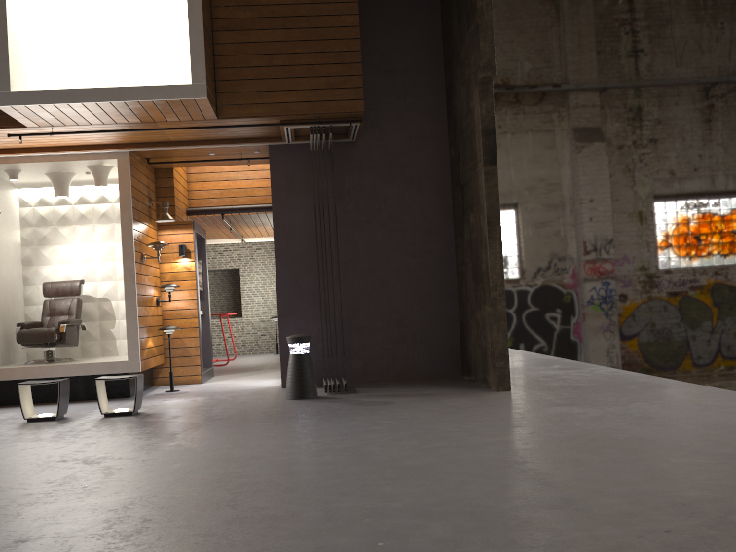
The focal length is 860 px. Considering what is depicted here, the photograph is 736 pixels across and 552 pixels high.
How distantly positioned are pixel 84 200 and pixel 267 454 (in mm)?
7474

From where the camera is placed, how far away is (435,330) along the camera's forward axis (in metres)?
10.8

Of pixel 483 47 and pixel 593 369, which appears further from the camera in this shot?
pixel 593 369

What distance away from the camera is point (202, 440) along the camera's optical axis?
259 inches

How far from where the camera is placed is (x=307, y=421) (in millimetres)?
7389

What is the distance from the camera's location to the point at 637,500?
389 centimetres

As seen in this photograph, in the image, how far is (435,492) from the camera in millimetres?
4317

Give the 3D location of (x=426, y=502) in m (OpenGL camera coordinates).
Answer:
(0.28, -1.08, -4.10)

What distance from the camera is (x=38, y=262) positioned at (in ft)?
39.5

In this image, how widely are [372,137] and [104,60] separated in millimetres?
3300

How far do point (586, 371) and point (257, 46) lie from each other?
18.0 feet

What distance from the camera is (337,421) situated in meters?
7.27

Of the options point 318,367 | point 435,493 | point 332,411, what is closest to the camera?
point 435,493

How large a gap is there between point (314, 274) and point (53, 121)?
3517 mm

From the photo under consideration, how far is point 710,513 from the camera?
11.8 ft

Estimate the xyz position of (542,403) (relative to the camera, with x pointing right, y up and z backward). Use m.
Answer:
(1.56, -1.14, -7.66)

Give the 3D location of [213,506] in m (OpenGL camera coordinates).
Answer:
(-0.77, -1.15, -4.28)

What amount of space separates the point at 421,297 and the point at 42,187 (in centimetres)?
555

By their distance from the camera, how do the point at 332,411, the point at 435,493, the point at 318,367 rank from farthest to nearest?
the point at 318,367, the point at 332,411, the point at 435,493

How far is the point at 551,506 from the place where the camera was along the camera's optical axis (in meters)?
3.88

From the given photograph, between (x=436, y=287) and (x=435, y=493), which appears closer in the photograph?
(x=435, y=493)

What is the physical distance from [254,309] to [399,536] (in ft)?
54.9

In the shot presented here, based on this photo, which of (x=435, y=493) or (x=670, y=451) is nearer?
(x=435, y=493)
